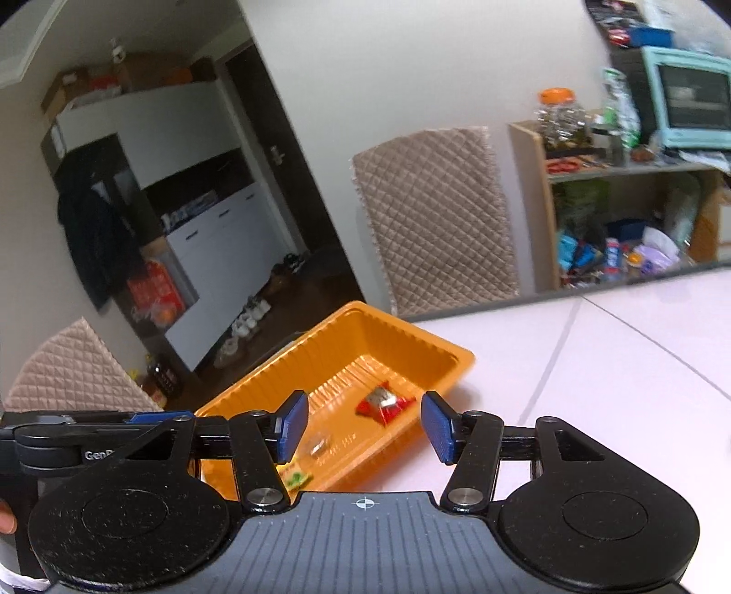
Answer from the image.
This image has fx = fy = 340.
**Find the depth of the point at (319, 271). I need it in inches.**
110.7 in

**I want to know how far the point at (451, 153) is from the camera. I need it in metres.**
0.865 m

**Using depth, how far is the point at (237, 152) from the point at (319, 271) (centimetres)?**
132.3 cm

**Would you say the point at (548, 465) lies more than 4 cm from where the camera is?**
yes

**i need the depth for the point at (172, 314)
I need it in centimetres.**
197.9 cm

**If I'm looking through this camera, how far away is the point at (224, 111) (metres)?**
2.417 m

